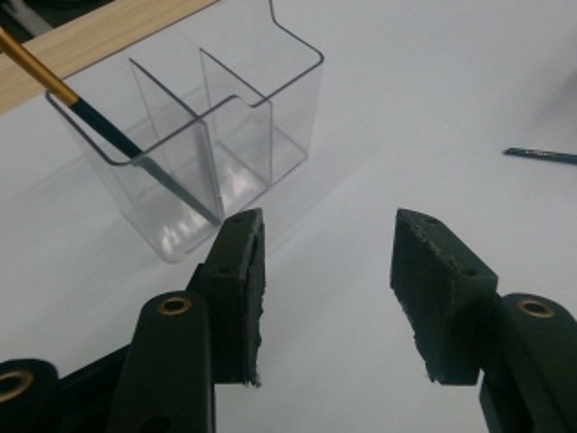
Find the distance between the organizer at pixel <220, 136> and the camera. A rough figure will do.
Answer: 7 inches
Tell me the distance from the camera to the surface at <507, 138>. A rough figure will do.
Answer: 12 inches
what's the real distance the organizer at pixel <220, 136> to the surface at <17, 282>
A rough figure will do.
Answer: 6 inches
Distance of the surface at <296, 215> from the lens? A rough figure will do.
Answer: 10 inches
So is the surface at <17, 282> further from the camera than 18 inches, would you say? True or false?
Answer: False
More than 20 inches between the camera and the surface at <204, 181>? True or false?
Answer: False
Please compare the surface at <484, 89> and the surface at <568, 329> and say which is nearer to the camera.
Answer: The surface at <568, 329>
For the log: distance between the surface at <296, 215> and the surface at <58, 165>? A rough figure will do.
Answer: 7 inches
